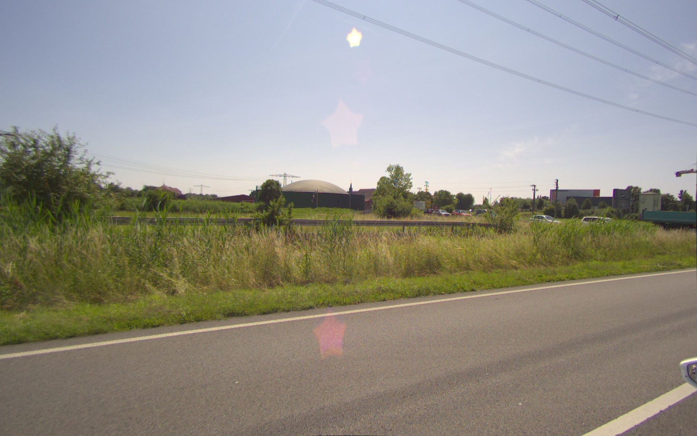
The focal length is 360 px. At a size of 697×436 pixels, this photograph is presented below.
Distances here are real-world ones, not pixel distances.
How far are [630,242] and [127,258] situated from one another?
20661 millimetres

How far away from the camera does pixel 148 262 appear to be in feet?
24.2

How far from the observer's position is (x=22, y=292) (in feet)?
19.0

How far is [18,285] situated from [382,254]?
24.8ft

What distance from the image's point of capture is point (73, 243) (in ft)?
20.5

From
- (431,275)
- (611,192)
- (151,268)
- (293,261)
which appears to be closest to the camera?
(151,268)

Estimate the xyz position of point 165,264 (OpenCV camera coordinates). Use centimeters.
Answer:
(-435, 99, 837)

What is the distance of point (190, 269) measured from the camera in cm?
733

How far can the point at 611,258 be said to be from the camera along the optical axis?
13733mm

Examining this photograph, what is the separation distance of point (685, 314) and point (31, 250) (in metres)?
11.1

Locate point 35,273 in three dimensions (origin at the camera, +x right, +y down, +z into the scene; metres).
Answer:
(-5.37, 0.87, 6.08)

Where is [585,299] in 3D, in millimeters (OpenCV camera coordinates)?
(4600, 1495, 7032)

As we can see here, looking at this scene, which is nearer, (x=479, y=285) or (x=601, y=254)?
(x=479, y=285)

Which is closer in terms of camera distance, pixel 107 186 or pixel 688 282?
pixel 688 282

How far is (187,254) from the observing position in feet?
24.7

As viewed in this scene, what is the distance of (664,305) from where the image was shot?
6535mm

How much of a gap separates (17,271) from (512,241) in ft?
43.3

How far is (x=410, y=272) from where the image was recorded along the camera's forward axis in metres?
9.42

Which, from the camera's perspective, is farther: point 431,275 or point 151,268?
point 431,275

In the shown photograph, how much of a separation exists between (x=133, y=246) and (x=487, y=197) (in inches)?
987

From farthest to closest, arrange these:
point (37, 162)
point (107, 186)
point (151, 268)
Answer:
1. point (107, 186)
2. point (37, 162)
3. point (151, 268)

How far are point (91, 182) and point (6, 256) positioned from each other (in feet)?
27.1

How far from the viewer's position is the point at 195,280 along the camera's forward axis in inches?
284
